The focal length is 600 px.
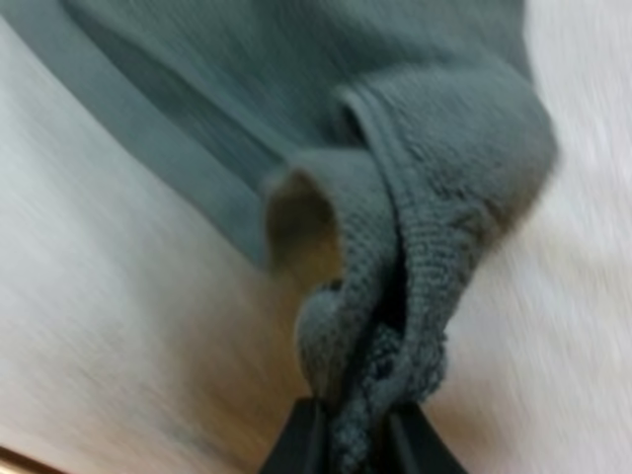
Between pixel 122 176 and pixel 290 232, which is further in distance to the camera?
pixel 122 176

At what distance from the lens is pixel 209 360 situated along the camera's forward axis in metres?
0.253

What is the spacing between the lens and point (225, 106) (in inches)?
6.77

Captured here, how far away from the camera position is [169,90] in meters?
0.171

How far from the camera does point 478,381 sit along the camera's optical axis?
278mm

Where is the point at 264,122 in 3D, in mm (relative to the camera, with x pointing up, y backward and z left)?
(36, -174, 17)

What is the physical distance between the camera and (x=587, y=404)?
28.9 cm

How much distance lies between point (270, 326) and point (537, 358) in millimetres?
127

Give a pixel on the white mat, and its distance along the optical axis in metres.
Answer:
(119, 295), 0.247 metres

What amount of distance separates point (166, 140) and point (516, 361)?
193mm

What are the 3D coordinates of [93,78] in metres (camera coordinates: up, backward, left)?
(0.047, -0.171, 0.065)

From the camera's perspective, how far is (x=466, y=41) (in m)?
0.170

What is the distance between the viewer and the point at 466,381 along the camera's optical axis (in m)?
0.277

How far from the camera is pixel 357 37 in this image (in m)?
0.169

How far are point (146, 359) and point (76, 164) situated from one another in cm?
8.4

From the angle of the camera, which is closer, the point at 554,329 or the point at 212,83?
the point at 212,83

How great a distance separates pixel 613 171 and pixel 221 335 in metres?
0.199
